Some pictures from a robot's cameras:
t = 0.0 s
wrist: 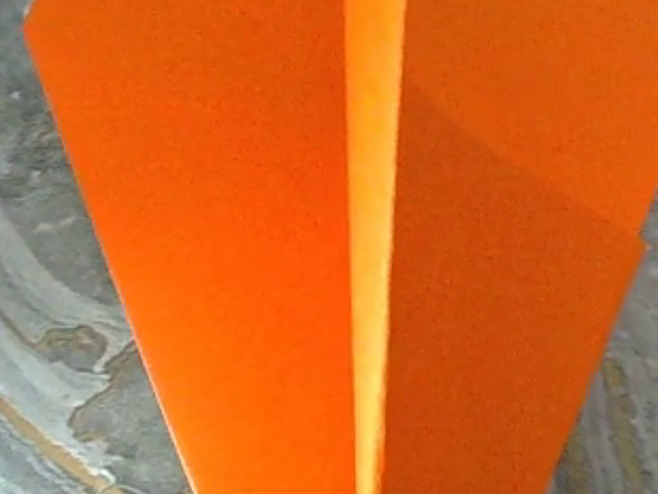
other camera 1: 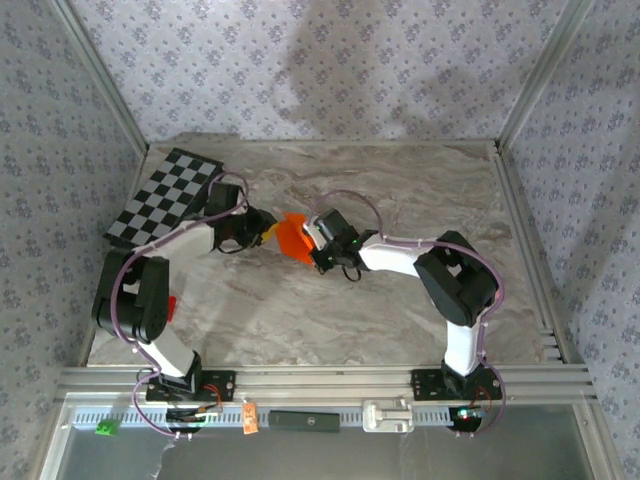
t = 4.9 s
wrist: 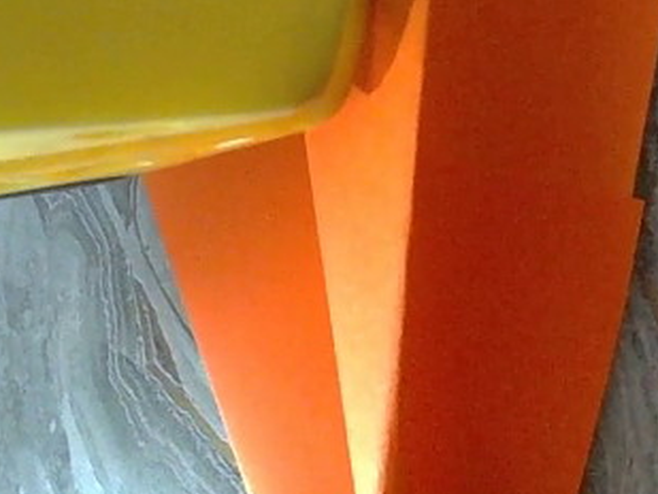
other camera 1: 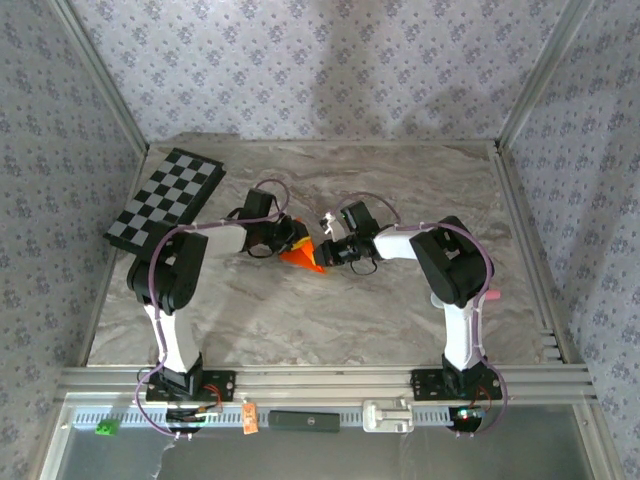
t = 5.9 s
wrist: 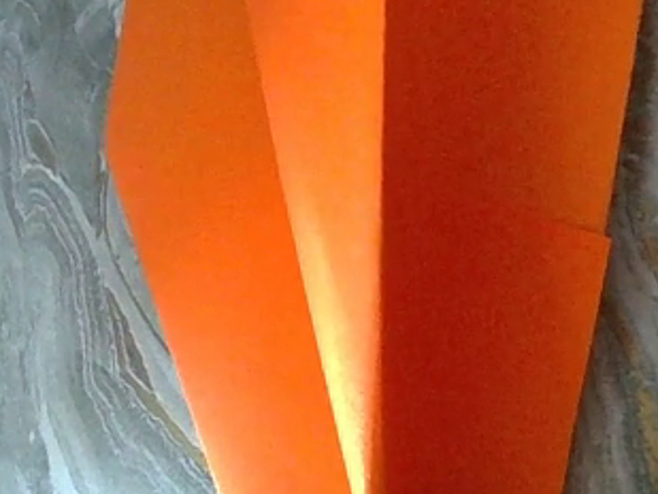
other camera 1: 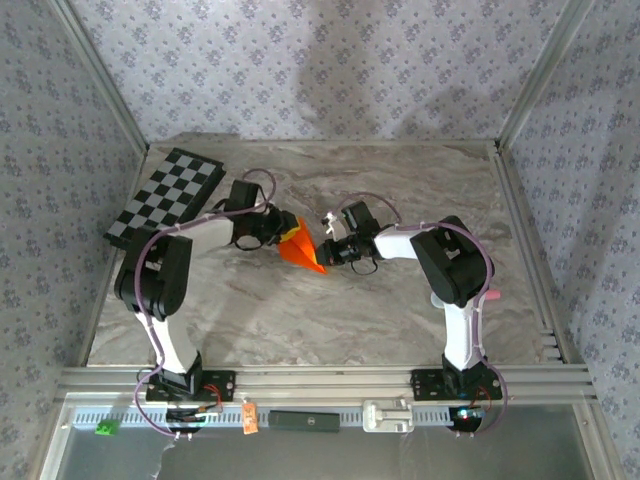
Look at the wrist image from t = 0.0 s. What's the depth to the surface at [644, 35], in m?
0.111 m
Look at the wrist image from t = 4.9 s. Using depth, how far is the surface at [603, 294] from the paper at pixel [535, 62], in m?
0.024 m
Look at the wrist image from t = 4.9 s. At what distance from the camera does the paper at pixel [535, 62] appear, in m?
0.082 m
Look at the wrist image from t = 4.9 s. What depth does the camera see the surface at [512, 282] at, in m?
0.084 m
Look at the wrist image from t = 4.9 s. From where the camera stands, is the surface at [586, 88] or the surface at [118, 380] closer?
the surface at [586, 88]
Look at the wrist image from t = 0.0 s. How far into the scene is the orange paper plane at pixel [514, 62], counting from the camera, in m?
0.110 m
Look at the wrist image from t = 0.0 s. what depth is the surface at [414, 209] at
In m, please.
0.105 m
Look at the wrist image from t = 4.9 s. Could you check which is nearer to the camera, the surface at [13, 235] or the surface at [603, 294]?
the surface at [603, 294]
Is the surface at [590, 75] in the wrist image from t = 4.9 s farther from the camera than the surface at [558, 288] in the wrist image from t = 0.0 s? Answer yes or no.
no
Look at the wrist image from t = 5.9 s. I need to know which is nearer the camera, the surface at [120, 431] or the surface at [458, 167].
the surface at [458, 167]
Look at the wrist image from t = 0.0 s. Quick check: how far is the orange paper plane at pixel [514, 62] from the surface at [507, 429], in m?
0.048 m
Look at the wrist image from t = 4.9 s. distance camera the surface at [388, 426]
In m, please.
0.086 m
